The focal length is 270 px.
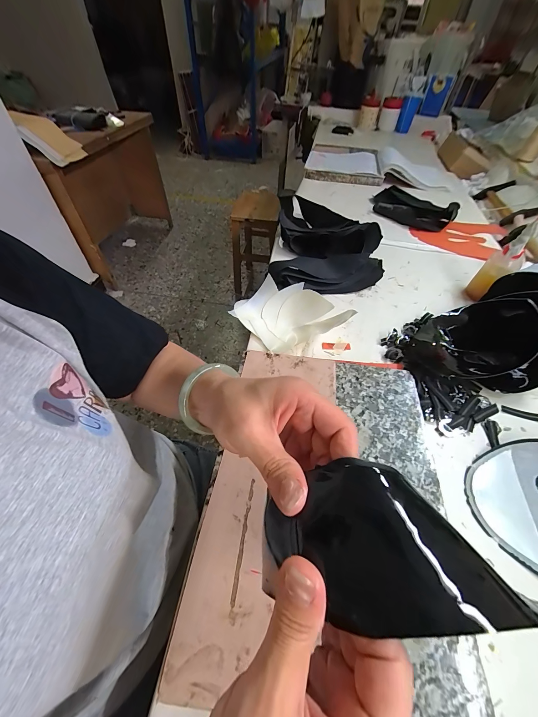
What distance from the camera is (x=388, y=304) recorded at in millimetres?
587

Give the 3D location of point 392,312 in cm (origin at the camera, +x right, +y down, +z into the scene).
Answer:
(25.9, -9.6, 57.4)

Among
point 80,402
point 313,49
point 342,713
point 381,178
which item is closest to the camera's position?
point 342,713

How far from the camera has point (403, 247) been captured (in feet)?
2.43

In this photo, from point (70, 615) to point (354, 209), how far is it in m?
1.12

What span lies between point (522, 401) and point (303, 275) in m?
0.44

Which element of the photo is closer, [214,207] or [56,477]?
[56,477]

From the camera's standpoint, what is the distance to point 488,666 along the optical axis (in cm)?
25.8

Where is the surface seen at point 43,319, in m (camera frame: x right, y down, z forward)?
(-0.160, -0.028, 0.193)

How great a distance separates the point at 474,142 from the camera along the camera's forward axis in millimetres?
1219

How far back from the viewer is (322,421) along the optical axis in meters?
0.17

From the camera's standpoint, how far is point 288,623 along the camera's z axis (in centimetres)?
11.7

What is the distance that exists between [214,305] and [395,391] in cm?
135.7

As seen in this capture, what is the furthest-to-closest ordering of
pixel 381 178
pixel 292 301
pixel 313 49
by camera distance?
pixel 313 49 → pixel 381 178 → pixel 292 301

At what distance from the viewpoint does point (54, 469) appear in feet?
0.60

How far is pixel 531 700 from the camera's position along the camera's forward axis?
24.6 cm

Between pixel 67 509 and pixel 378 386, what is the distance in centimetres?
39.4

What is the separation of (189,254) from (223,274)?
0.35 meters

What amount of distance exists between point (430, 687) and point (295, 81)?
2354mm

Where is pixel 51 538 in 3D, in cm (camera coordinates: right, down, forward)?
(-13.8, 11.5, 17.3)

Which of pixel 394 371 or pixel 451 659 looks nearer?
pixel 451 659

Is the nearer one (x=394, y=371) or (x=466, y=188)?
(x=394, y=371)

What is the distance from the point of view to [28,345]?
0.606 ft
